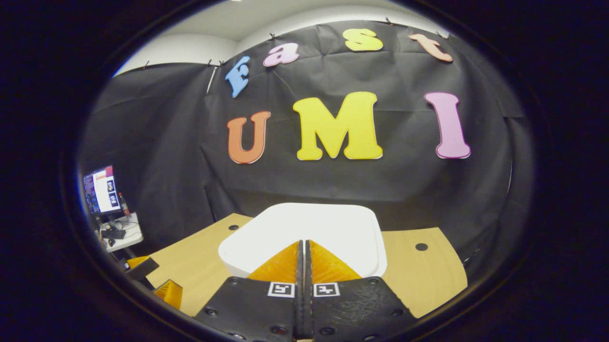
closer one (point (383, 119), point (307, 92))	point (383, 119)
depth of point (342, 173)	60cm
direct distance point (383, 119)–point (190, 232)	140cm
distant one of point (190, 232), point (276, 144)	point (190, 232)
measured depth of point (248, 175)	79cm
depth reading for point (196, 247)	48cm
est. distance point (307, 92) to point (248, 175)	57cm
